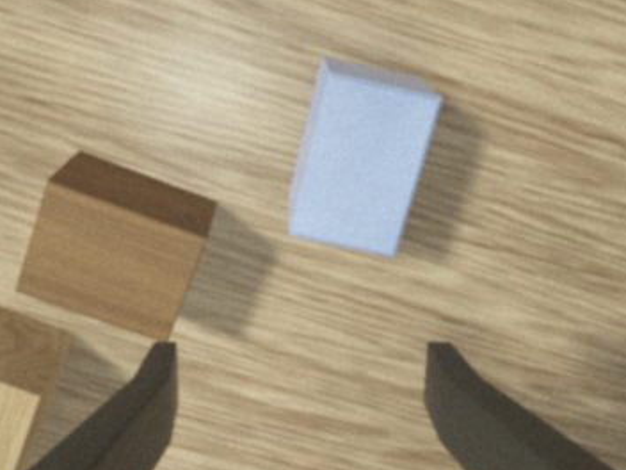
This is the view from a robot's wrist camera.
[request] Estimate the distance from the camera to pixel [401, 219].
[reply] approximately 0.259 m
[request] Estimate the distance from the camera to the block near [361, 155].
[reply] approximately 0.251 m
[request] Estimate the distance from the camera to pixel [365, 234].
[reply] approximately 0.260 m
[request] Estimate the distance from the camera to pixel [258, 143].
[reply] approximately 0.296 m
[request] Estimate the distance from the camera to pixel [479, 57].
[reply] approximately 0.288 m
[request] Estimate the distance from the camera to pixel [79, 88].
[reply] approximately 0.285 m
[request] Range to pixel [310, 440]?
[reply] approximately 0.345 m
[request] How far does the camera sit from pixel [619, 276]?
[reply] approximately 0.322 m
